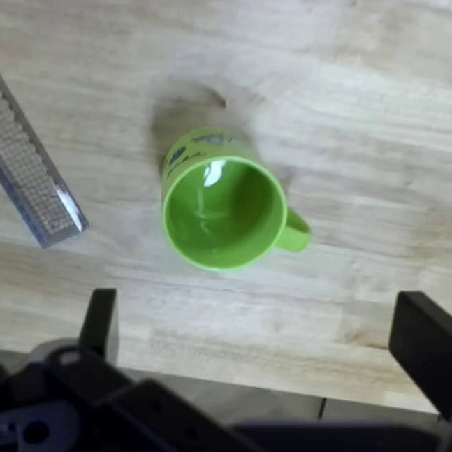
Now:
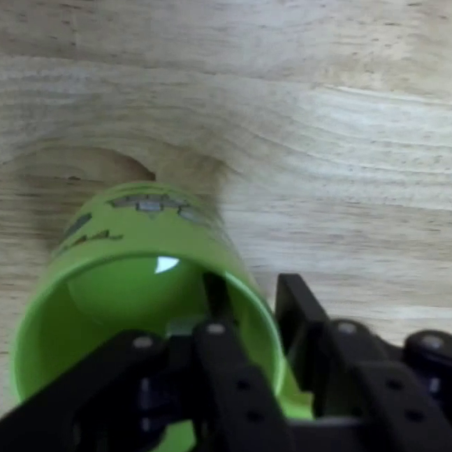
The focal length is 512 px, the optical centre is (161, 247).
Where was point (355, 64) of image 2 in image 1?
[346, 49]
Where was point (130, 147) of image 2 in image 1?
[213, 84]
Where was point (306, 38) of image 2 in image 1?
[321, 31]
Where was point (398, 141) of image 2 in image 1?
[366, 96]
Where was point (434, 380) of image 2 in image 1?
on the gripper
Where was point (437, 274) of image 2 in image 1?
[380, 179]
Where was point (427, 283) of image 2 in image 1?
[373, 184]
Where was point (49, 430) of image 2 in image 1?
on the gripper
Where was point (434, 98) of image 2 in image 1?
[389, 73]
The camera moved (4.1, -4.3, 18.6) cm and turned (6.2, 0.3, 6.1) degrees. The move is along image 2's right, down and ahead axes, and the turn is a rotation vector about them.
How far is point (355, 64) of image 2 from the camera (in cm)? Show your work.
Match in image 1: (346, 49)
Lens distortion: small
Without the rotation = (346, 49) rotated by (-6.2, -0.3, -6.1) degrees = (318, 93)
Shift in x = 318 - 355 = -37 px
Pixels from centre = 318 - 161 = 157 px
Depth = (focal length × move right - pixels from centre × move ahead) / shift = (512 × 4.1 - 157 × 18.6) / (-37) = (2099.2 - 2920.2) / (-37) = -821 / (-37) = 22.2 cm
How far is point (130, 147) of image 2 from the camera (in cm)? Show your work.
Match in image 1: (213, 84)
Lens distortion: small
Without the rotation = (213, 84) rotated by (-6.2, -0.3, -6.1) degrees = (195, 139)
Shift in x = 195 - 130 = 65 px
Pixels from centre = 195 - 161 = 34 px
Depth = (focal length × move right - pixels from centre × move ahead) / shift = (512 × 4.1 - 34 × 18.6) / 65 = (2099.2 - 632.4) / 65 = 1466.8 / 65 = 22.6 cm
